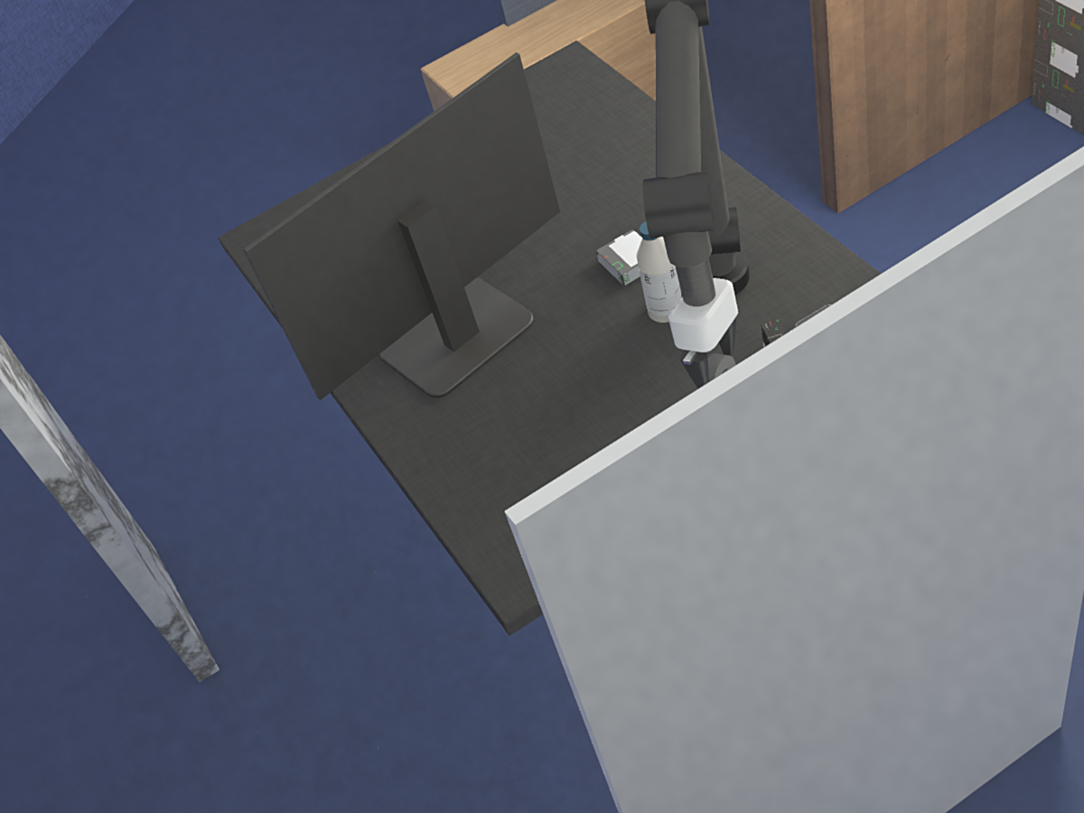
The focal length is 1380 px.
- I'm wondering how far the monitor at 415,245 is from the surface at 698,378.
- About 0.54 meters
- Camera distance of the surface at 698,378?
- About 1.71 meters
- For the surface at 596,776 and the box at 621,256, how much farther from the camera is the first?
- About 0.35 meters
- farther from camera: the surface at 443,89 or the bottle at 657,276?
- The surface at 443,89
- Tell me the distance between the box at 621,256 and the surface at 703,240.
- About 0.64 meters
- From where this photo was taken, how far away is the monitor at 415,245?
- About 2.03 meters
- What is the depth value of the surface at 386,135?
- About 4.01 meters
- Tell me the distance from the viewpoint to the surface at 438,333.
- About 2.24 meters
